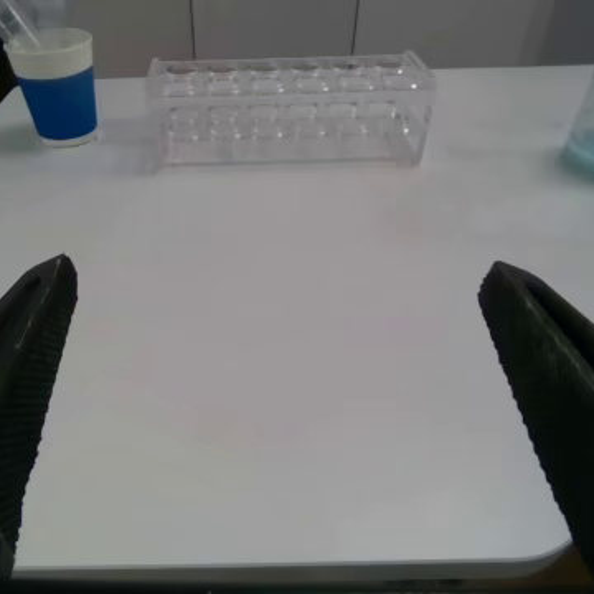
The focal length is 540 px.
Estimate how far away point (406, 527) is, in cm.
22.4
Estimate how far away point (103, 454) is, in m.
0.255
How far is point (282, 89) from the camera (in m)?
0.448
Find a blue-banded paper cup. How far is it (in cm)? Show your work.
Pixel: (51, 68)
Edges: (44, 32), (85, 142)
Size in pixels = √((85 - 44)² + (142 - 32)²) = 117 px
Physical size ≈ 10.5 cm
Depth = focal length · physical size / size in pixels = 540 · 10.5 / 117 = 48.5 cm
